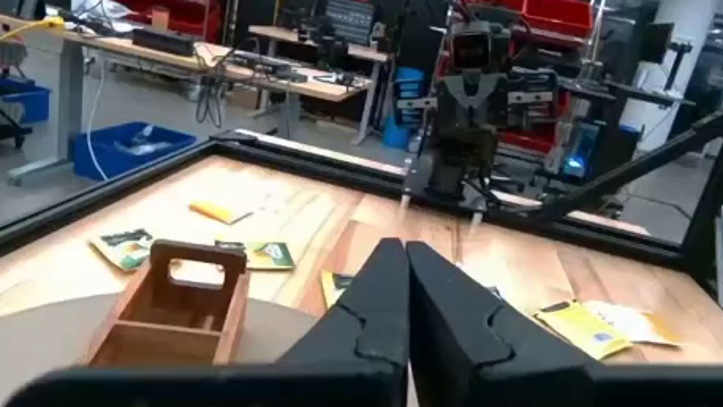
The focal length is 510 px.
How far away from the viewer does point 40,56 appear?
11.252 feet

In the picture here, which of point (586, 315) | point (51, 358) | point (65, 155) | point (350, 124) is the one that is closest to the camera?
point (51, 358)

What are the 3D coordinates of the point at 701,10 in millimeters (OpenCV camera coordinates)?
(2710, -1540, 3991)

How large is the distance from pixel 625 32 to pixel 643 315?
4035mm

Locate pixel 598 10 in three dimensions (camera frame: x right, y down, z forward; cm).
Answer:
(182.0, -148.4, 385.3)

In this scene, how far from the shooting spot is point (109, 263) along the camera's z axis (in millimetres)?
454

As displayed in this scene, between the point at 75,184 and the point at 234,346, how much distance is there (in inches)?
104.05

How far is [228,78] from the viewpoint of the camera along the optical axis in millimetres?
2054

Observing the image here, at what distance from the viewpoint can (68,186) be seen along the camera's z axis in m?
2.555

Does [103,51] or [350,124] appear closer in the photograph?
[103,51]

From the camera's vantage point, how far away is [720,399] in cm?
3.6

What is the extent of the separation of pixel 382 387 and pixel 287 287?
454 millimetres

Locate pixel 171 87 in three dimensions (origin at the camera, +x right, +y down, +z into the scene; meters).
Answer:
(-1.587, -0.967, 4.217)

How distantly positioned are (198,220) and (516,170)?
3.820 metres

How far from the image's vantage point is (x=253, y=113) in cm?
402.6

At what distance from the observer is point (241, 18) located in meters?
4.171

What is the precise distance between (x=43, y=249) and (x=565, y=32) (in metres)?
4.110

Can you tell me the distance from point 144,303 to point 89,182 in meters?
2.567

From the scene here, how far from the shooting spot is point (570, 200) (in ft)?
2.401

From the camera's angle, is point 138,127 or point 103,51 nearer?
point 103,51

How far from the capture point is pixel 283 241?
22.35 inches

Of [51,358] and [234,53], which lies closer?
[51,358]

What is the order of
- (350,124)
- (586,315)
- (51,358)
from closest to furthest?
(51,358) < (586,315) < (350,124)
